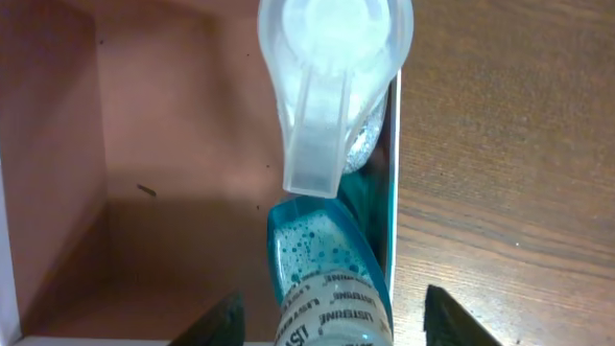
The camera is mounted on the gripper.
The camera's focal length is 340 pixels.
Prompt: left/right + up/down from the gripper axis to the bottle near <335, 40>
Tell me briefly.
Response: Go 0.3 centimeters to the right and 6.9 centimeters up.

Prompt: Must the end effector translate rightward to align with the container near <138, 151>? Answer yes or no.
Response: No

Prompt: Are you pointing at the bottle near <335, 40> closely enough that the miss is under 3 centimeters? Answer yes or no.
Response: No

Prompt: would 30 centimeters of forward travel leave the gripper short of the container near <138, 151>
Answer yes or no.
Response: No

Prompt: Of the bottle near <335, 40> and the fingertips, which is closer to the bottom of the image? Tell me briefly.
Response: The fingertips are nearer the bottom of the image than the bottle near <335, 40>.

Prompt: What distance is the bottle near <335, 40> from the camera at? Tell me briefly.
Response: About 7.3 centimeters from the camera.

